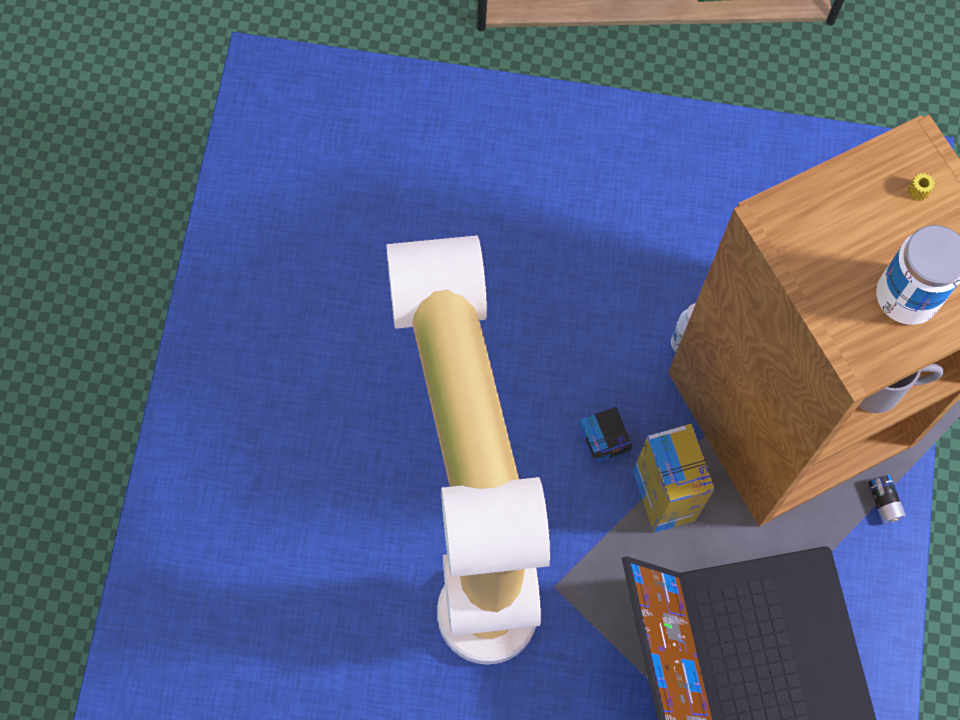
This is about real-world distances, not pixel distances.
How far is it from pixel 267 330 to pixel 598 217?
518 mm

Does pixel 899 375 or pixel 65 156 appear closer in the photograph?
pixel 899 375

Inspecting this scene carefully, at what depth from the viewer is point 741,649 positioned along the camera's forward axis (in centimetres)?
225.5

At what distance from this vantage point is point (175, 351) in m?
2.392

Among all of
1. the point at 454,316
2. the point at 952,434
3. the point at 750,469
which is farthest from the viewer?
the point at 952,434

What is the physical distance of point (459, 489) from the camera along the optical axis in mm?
1897

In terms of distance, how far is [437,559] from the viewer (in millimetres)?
2300

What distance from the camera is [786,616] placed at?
2.273 meters

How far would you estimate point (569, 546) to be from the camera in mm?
2311

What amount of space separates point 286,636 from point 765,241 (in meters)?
0.869

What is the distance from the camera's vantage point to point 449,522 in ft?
6.112

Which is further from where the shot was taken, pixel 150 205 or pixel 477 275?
pixel 150 205

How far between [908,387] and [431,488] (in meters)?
0.687

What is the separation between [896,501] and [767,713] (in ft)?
1.141

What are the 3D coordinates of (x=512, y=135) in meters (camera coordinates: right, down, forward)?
(0.049, -0.340, 2.523)

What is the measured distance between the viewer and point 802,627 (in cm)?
226.9

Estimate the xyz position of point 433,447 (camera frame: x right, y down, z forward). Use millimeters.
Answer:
(-66, 124, 2354)
